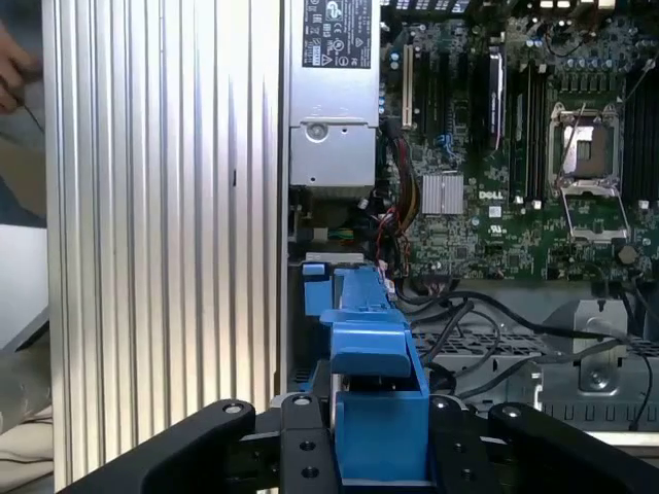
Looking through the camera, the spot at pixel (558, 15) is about 0.43 m away.
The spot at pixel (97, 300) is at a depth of 0.47 m.
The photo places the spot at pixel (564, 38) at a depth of 0.43 m.
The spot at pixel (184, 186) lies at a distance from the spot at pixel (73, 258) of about 0.15 m.
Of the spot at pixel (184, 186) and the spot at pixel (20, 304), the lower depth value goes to the spot at pixel (184, 186).
